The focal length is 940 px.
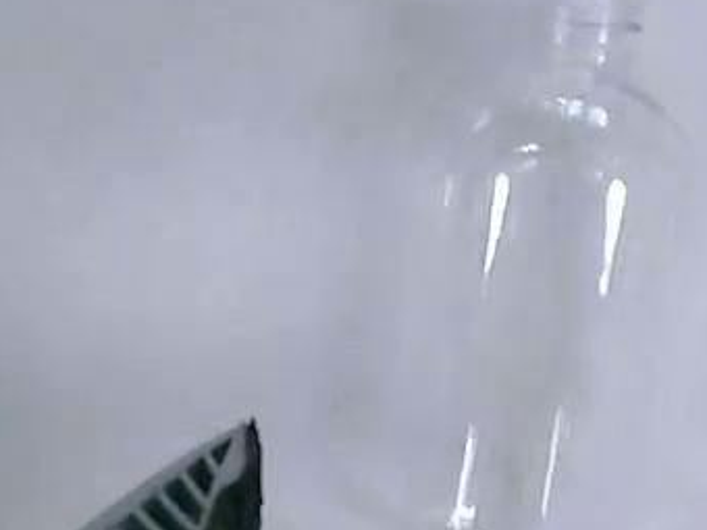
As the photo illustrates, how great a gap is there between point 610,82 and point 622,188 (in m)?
0.020

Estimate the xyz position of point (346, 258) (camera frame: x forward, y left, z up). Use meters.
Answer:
(0.184, 0.001, 0.001)

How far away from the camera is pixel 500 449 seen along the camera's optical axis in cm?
18.5

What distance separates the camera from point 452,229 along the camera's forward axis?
183mm

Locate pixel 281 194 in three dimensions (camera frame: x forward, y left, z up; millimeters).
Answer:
(183, 14, 14)

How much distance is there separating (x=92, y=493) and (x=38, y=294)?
0.136ft

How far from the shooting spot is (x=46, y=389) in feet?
0.604

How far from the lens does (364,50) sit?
0.595ft

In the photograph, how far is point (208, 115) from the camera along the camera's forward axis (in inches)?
7.15

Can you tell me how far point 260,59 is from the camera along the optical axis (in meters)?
0.181

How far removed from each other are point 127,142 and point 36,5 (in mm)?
31

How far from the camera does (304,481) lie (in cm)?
18.6

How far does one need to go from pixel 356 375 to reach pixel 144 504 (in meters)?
0.083

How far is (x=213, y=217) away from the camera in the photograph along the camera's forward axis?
0.600 ft

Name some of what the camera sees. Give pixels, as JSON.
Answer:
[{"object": "capless clear bottle", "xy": [527, 329]}]
